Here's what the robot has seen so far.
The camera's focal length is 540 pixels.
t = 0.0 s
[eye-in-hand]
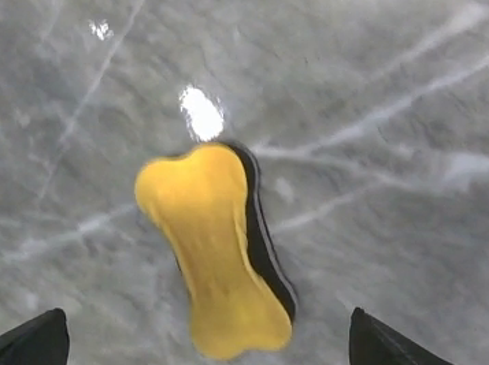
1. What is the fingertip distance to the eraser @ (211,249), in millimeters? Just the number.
35
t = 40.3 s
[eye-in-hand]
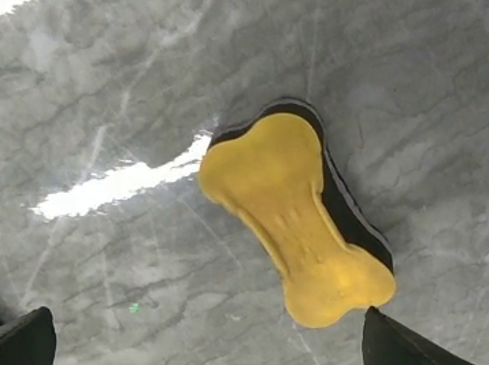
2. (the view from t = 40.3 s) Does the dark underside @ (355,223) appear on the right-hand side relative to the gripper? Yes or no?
Yes
